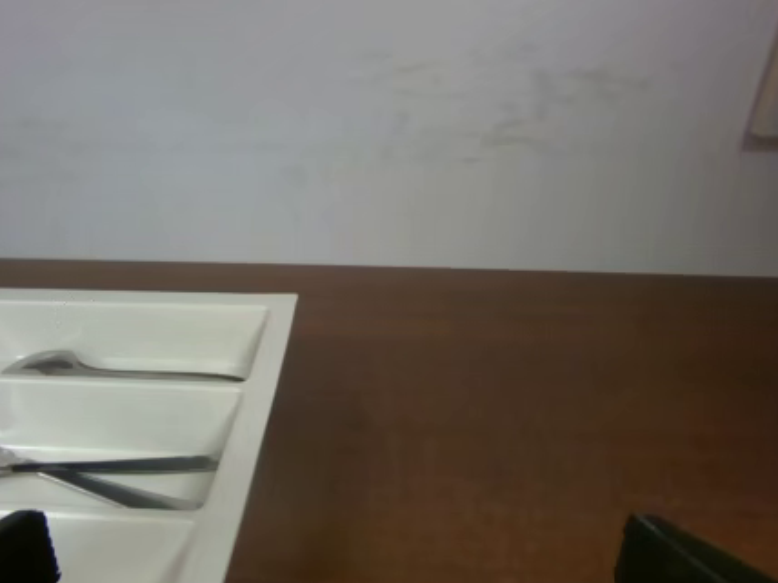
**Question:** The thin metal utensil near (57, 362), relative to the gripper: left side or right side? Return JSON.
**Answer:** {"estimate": "left"}

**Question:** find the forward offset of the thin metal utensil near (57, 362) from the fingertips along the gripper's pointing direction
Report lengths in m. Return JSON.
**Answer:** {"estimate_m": 0.318}

